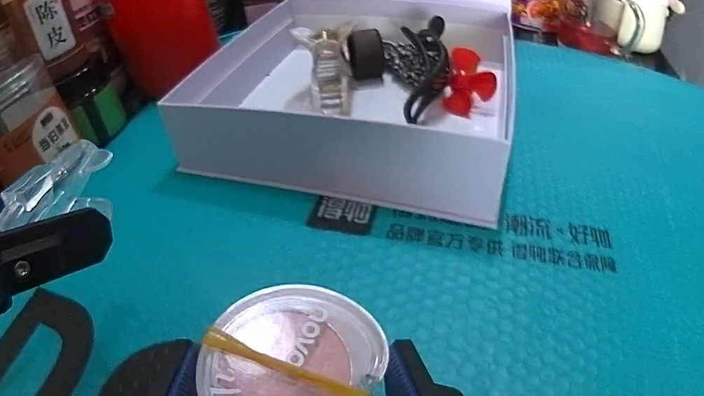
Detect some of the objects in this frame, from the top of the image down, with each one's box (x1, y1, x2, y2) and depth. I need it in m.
- red bow hair clip: [442, 47, 497, 117]; 0.291 m
- spice jar: [57, 55, 126, 147]; 0.342 m

